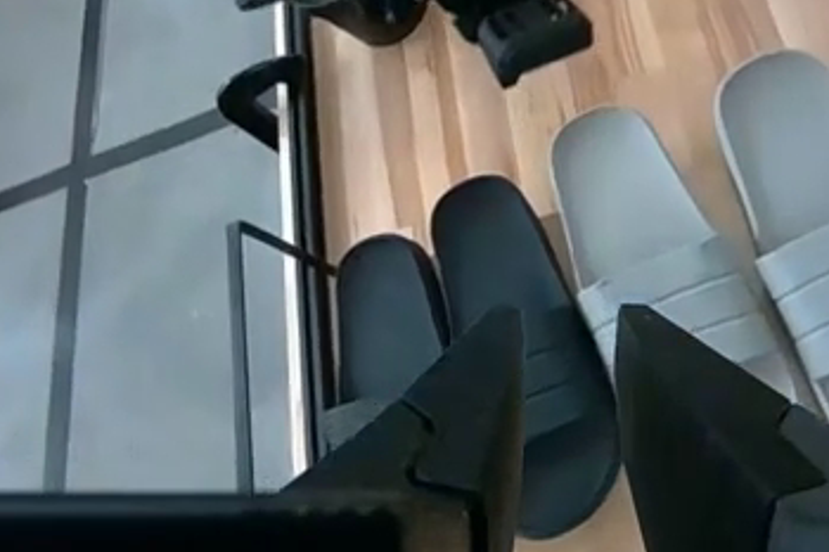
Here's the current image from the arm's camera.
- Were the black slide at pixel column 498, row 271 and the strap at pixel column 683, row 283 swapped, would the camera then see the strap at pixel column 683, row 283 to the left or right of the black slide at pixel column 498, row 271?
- Left.
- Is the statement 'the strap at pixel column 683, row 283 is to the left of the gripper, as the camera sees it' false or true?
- False.
